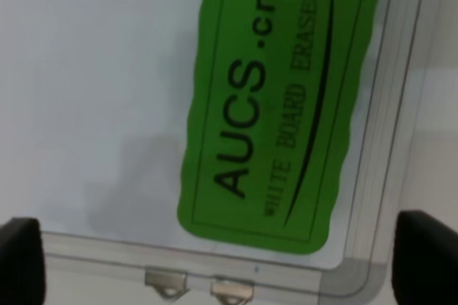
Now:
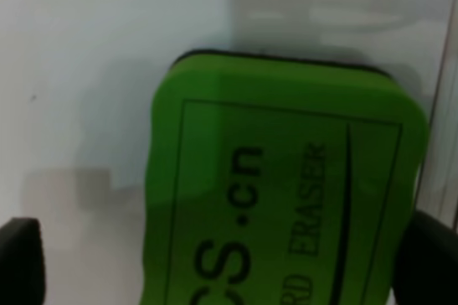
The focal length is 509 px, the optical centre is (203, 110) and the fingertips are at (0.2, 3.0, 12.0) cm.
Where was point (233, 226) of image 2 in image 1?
[255, 49]
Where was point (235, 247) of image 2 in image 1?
[256, 64]
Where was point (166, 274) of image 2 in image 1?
[208, 85]
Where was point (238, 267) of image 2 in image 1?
[257, 79]
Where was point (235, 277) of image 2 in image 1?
[255, 87]
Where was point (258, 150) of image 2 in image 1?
out of view
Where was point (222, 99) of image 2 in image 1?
out of view
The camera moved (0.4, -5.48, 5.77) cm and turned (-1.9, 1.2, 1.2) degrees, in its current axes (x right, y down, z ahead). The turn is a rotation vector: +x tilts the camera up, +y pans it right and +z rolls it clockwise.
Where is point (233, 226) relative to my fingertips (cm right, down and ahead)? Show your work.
Same point in image 1: (255, 49)
Lens distortion: small
Corrected for the turn = (255, 49) rotated by (1.9, -1.2, -1.2) degrees = (243, 31)
Parallax in y = 31 − 226 = -195 px
Pixels from centre = 31 − 110 = -79 px
Depth = (focal length × move down − pixels from centre × move ahead) / parallax = (509 × (-5.48) − (-79) × 5.77) / (-195) = (-2789.32 − (-455.83)) / (-195) = -2333.49 / (-195) = 12.0 cm
Right of the camera = (x − centre x) × depth / focal length = (233 − 203) × 12.0 / 509 = 0.7 cm
Down from the camera = (y − centre y) × depth / focal length = (226 − 110) × 12.0 / 509 = 2.7 cm
From the fingertips = (right, down, depth) − fingertips = (0.7, 2.7, 12.0) − (0.2, 3.0, 12.0) = (0.5, -0.3, 0.0) cm
Would closing now pinch that exact spot? yes
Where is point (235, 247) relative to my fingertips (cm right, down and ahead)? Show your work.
Same point in image 1: (256, 64)
Lens distortion: small
Corrected for the turn = (256, 64) rotated by (1.9, -1.2, -1.2) degrees = (244, 46)
Parallax in y = 46 − 247 = -201 px
Pixels from centre = 46 − 110 = -64 px
Depth = (focal length × move down − pixels from centre × move ahead) / parallax = (509 × (-5.48) − (-64) × 5.77) / (-201) = (-2789.32 − (-369.28)) / (-201) = -2420.04 / (-201) = 12.0 cm
Right of the camera = (x − centre x) × depth / focal length = (235 − 203) × 12.0 / 509 = 0.8 cm
Down from the camera = (y − centre y) × depth / focal length = (247 − 110) × 12.0 / 509 = 3.2 cm
From the fingertips = (right, down, depth) − fingertips = (0.8, 3.2, 12.0) − (0.2, 3.0, 12.0) = (0.6, 0.2, 0.0) cm
Would closing now pinch that exact spot? yes
